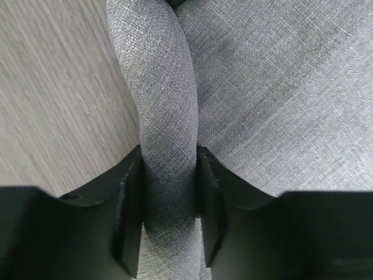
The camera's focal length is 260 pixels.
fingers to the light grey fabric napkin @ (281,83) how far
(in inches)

2.9 inches

